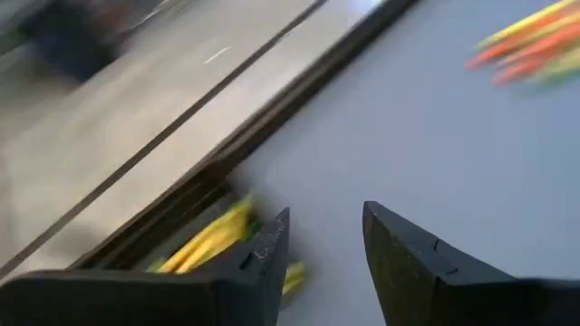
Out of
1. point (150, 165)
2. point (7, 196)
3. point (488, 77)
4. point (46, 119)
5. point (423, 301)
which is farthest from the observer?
point (46, 119)

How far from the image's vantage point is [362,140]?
245 mm

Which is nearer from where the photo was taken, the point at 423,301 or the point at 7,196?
the point at 423,301

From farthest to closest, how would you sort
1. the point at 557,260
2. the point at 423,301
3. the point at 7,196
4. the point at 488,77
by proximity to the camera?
1. the point at 7,196
2. the point at 488,77
3. the point at 557,260
4. the point at 423,301

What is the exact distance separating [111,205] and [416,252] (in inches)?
65.37

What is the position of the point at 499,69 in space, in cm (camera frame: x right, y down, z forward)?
(17.4, -8.1, 24.4)

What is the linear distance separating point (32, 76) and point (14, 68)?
4.82 inches

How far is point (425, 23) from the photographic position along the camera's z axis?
0.968ft

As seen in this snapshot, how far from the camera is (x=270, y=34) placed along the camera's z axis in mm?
1809

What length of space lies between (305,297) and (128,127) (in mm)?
1833

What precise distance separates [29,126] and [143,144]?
112.2 centimetres

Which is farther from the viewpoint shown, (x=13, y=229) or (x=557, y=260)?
(x=13, y=229)

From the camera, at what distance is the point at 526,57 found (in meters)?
0.241

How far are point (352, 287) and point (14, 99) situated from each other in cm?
314.2

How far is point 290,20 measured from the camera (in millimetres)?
1831

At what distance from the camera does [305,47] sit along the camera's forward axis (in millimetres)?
1651

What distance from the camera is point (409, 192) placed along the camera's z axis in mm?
212

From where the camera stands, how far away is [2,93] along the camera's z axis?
7.566 ft

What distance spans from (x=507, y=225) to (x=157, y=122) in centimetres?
175.7

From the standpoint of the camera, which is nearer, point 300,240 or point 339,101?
point 300,240

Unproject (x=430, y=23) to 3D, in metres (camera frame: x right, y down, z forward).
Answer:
(0.139, -0.143, 0.293)

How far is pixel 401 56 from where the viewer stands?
28.1 cm

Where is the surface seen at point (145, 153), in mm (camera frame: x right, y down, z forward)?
(-787, -67, 1559)
